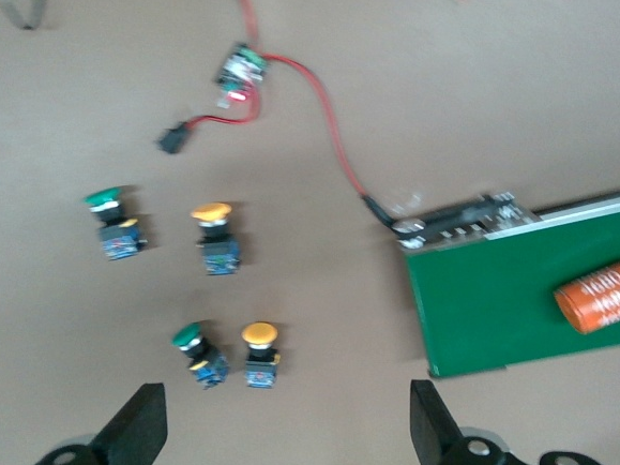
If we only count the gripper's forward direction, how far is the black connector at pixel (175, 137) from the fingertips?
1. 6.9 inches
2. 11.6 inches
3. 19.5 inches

2

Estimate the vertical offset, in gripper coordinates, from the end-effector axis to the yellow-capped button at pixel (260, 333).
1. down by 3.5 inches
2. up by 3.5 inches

1

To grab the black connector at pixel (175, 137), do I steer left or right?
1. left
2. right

1

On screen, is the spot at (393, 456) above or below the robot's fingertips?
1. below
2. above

1

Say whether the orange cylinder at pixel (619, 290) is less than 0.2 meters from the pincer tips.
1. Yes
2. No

2

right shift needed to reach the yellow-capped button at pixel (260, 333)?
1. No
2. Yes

1

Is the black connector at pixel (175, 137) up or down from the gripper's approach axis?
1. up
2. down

1

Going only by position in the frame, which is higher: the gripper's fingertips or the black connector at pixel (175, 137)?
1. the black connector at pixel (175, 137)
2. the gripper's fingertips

1

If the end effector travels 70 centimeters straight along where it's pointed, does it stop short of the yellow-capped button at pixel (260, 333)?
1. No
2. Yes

1

